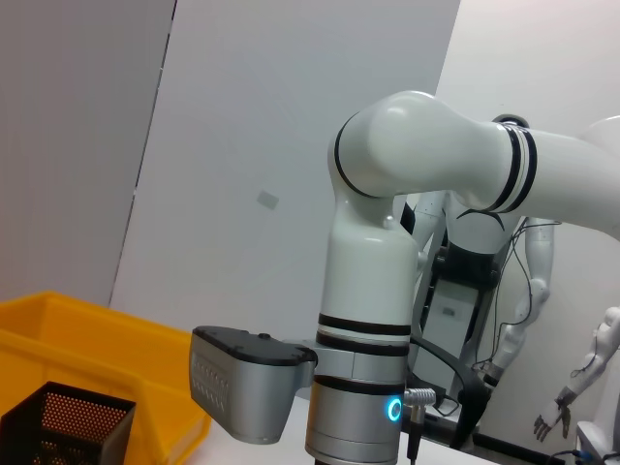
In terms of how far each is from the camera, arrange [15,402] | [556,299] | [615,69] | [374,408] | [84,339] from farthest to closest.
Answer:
[556,299], [615,69], [84,339], [15,402], [374,408]

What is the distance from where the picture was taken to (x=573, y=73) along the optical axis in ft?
7.697

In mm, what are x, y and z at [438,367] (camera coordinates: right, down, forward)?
(580, 571, 2551)

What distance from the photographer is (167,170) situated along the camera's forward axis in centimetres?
88.6

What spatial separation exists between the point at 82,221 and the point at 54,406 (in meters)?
0.367

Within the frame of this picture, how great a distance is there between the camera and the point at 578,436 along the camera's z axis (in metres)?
2.531

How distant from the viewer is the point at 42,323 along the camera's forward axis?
0.631m

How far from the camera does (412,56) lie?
2.713 ft

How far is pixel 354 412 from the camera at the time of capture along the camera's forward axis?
413 millimetres

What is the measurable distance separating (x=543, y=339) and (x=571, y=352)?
12.4cm

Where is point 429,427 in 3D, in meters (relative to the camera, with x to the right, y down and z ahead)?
(0.492, 0.752, 2.317)

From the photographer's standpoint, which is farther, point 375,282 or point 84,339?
point 84,339

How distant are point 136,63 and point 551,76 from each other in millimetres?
2006

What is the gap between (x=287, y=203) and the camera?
869 mm

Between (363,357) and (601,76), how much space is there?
7.655 ft

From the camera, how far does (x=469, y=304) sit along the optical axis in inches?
97.29

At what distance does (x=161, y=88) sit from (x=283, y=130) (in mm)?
192

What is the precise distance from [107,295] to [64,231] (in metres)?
0.183

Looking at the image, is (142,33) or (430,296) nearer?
(142,33)

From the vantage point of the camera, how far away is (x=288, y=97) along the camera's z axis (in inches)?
33.65

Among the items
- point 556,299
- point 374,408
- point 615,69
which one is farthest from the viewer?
point 556,299

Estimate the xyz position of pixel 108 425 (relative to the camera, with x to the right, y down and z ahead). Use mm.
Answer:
(-149, 147, 457)
